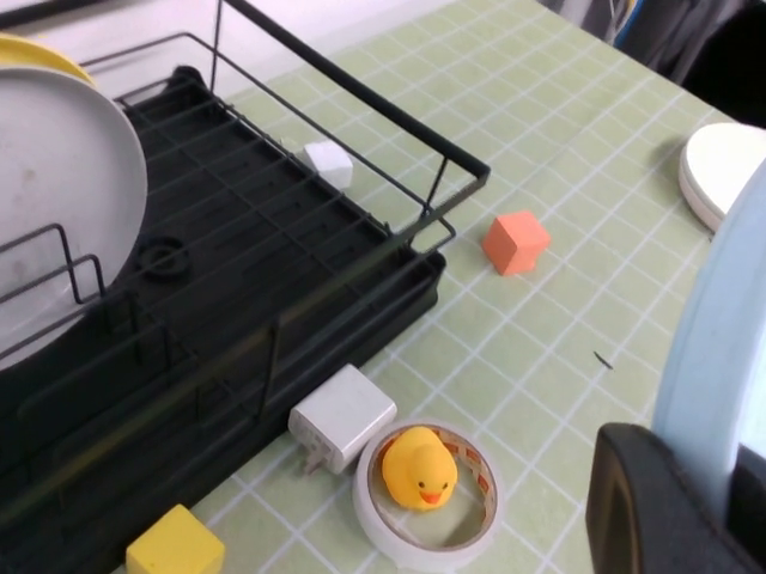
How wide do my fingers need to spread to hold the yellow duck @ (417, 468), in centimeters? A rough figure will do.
I'd put it at 5 cm.
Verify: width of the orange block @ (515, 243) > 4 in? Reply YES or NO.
NO.
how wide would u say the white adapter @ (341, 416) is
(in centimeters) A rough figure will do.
It's about 6 cm across.
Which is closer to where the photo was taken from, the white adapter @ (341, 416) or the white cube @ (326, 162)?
The white adapter is closer.
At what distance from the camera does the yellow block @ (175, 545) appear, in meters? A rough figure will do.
Its depth is about 0.38 m.
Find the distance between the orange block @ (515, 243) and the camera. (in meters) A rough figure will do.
Approximately 0.60 m.
